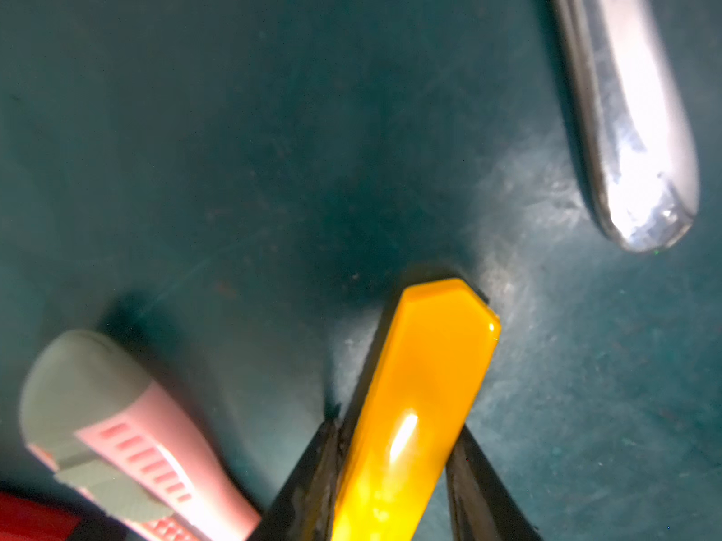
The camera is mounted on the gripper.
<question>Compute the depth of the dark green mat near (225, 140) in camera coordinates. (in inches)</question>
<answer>2.5 inches.</answer>
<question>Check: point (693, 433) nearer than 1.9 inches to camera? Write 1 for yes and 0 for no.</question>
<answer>0</answer>
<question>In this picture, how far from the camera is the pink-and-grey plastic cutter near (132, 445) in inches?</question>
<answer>3.3 inches.</answer>
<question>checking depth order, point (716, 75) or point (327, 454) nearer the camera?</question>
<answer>Point (716, 75).</answer>
